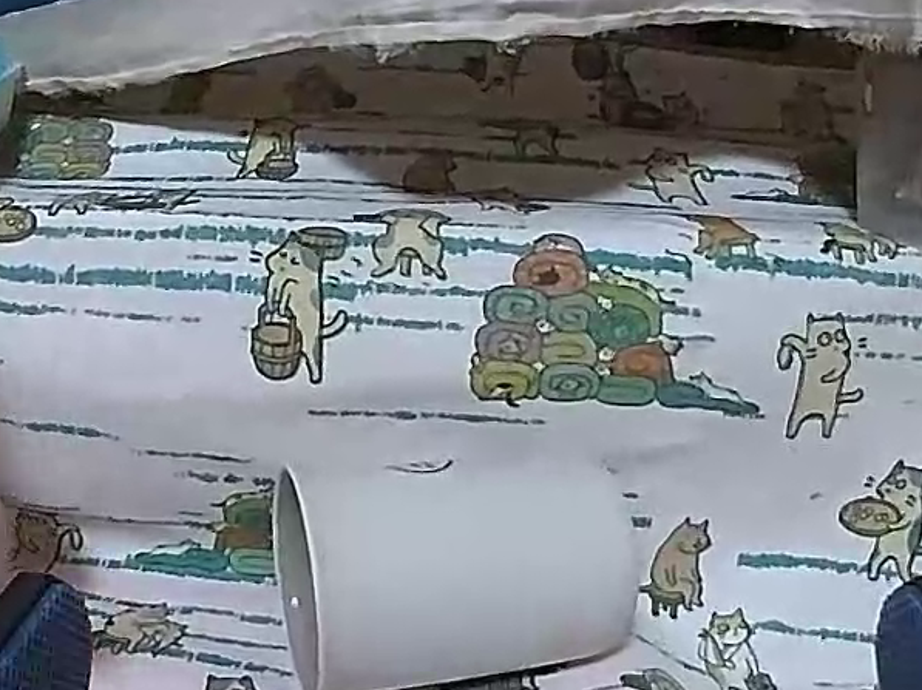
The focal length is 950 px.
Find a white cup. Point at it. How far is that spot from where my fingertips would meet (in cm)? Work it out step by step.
Where the fingertips would meet: at (494, 567), depth ≈ 12.9 cm
White cup: at (465, 570), depth ≈ 28.8 cm
Ahead = object depth − fingertip depth = 28.8 − 12.9 = 15.9 cm
Right of the fingertips ≈ -0.8 cm
Down from the fingertips ≈ 4.6 cm
Total distance = √(ahead² + right² + down²) = √(15.9² + (-0.8)² + 4.6²) = 16.6 cm
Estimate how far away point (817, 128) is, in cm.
49.0
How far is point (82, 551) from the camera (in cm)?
37.0
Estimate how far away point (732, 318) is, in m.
0.35
